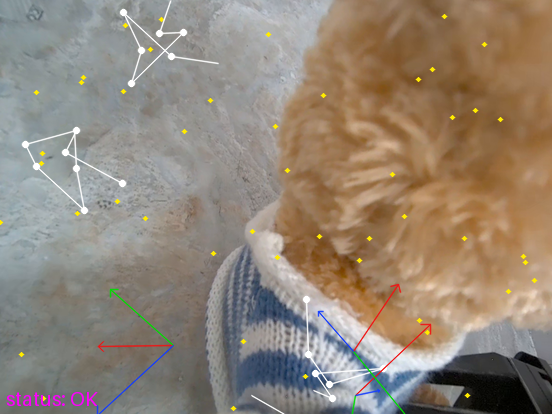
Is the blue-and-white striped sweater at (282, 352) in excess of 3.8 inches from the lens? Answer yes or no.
no
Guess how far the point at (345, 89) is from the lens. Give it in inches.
2.6 inches
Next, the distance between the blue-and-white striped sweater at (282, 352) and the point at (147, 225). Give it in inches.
4.6 inches
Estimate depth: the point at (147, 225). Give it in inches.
6.5 inches
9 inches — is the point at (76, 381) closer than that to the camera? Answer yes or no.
yes
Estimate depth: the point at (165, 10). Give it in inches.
9.2 inches
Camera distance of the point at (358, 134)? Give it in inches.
2.5 inches
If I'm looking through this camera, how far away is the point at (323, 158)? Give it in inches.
2.7 inches
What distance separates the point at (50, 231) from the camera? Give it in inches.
5.5 inches
